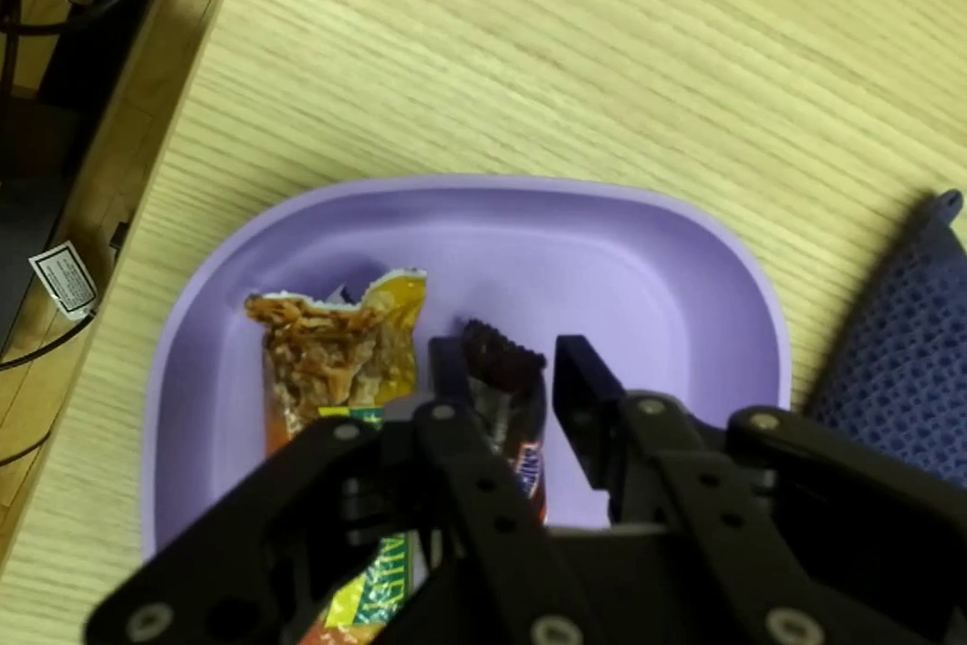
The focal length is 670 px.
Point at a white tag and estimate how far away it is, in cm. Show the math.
Pixel: (66, 279)
Edge pixels: (48, 293), (87, 270)
Size in the image = √((87 − 48)² + (293 − 270)²) = 45 px
Actual size ≈ 5.3 cm
Distance = focal length × actual size ÷ size in the image = 670 × 5.3 ÷ 45 = 78.9 cm
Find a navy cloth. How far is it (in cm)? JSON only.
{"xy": [907, 381], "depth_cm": 21.0}
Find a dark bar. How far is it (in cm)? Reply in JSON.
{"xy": [514, 411], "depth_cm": 18.1}
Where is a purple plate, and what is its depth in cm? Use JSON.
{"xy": [603, 289], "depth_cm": 21.1}
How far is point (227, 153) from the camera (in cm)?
18.5
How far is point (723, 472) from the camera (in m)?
0.102
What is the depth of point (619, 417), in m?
0.131
